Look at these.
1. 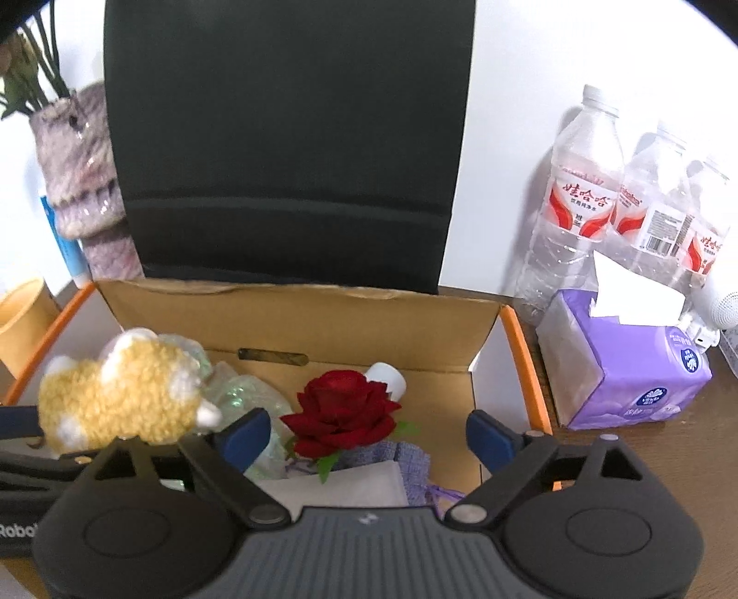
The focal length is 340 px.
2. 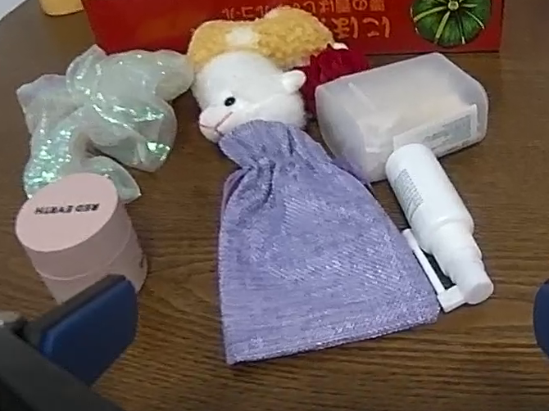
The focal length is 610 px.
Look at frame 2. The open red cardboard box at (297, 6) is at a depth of 18 inches.
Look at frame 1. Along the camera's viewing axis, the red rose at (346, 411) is 6 inches out.
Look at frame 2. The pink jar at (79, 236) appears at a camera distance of 10 inches.
